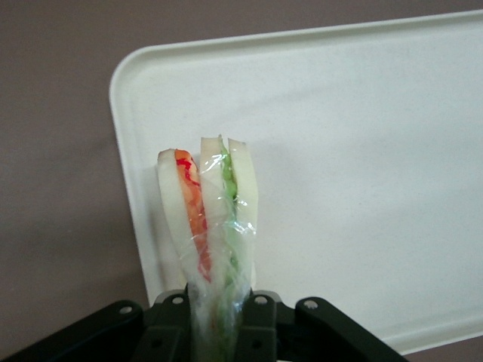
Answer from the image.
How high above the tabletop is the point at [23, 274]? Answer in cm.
0.0 centimeters
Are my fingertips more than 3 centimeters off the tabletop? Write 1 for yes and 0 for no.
1
